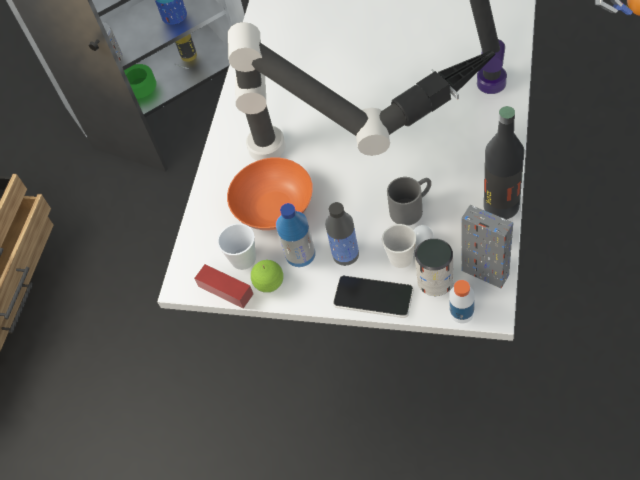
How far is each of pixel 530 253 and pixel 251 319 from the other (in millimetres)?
815

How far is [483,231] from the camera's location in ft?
5.47

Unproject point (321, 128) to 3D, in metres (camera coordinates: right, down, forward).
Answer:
(0.004, -0.262, 2.095)

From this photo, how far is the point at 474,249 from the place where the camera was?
173.7 centimetres

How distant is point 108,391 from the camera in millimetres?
2474

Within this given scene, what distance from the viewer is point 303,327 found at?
8.207 feet

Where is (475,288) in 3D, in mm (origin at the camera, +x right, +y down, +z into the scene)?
(315, 98, 1808)

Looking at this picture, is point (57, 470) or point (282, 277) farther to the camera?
point (57, 470)

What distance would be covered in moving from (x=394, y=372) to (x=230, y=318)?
0.50 m

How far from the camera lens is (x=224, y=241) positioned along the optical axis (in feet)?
6.20

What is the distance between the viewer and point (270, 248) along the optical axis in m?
1.93

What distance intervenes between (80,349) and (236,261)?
0.90 meters

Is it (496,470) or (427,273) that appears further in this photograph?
(496,470)

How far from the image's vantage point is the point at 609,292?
95.78 inches

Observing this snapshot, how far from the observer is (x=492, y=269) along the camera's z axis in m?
1.76

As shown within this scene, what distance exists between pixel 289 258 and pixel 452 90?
48.7 cm

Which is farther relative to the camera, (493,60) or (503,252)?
(493,60)
